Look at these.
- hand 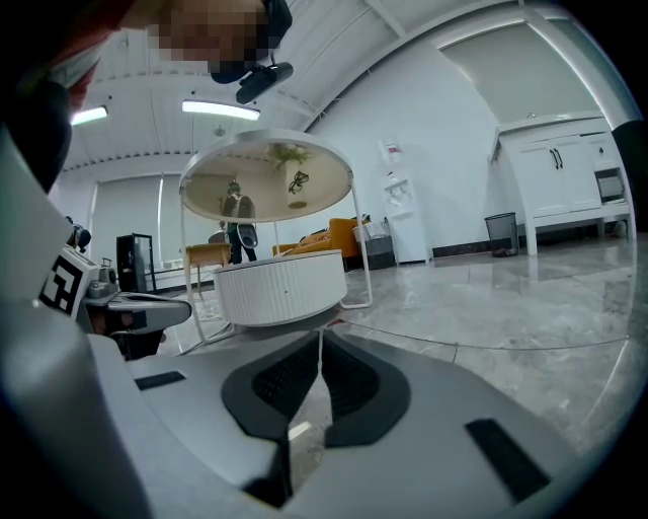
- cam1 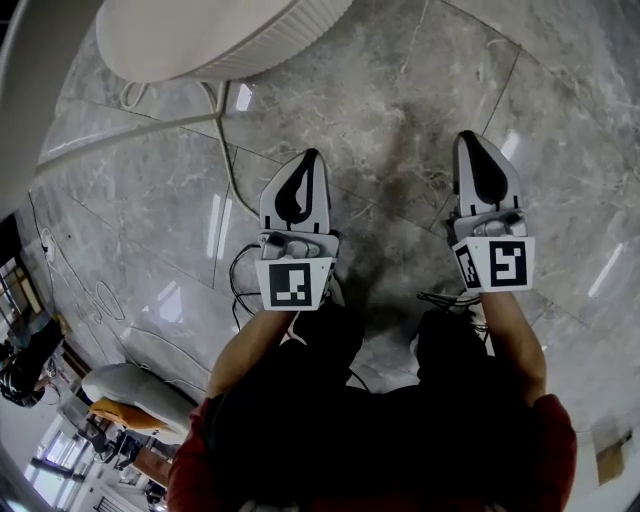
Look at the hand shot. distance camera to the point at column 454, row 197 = 106.7 cm
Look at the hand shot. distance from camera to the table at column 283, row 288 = 31.9 cm
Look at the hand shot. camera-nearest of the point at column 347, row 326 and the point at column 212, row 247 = The point at column 347, row 326
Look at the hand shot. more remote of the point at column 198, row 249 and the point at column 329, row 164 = The point at column 198, row 249
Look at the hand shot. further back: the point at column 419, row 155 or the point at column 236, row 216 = The point at column 419, row 155
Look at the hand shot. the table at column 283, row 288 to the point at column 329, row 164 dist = 33.5 cm
